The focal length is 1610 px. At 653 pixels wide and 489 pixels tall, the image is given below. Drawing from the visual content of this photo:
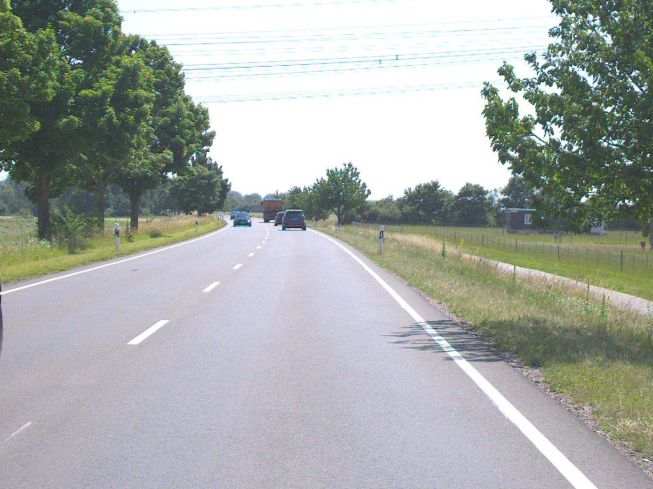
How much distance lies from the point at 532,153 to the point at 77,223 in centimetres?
4307

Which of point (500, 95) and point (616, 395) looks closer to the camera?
point (616, 395)

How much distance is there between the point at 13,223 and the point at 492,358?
5.09 m

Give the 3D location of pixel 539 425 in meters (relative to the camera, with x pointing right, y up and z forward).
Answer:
(1.51, -1.28, 11.44)

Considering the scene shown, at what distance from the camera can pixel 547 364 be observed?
647 inches

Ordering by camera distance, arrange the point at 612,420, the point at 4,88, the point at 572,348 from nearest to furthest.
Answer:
1. the point at 612,420
2. the point at 572,348
3. the point at 4,88

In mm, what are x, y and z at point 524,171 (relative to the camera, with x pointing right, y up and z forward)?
(2667, 978, 21728)

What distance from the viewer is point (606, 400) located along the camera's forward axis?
1307 cm

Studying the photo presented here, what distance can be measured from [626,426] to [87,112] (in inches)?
1773

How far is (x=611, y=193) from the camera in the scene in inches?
885

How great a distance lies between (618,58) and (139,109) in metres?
38.6

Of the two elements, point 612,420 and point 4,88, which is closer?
point 612,420

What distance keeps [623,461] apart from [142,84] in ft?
161

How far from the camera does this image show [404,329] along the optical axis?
2027 centimetres

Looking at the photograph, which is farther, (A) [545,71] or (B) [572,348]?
(A) [545,71]

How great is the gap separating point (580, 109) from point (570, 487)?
41.0ft

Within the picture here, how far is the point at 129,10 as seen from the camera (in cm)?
5863

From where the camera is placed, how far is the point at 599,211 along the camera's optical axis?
76.0 feet

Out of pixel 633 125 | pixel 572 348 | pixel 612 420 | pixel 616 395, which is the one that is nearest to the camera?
pixel 612 420

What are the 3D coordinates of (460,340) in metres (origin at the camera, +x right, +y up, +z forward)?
(1.56, -1.11, 18.83)

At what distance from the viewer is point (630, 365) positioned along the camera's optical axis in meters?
15.7

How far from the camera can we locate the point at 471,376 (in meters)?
14.8

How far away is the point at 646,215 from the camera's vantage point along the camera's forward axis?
21.6 metres
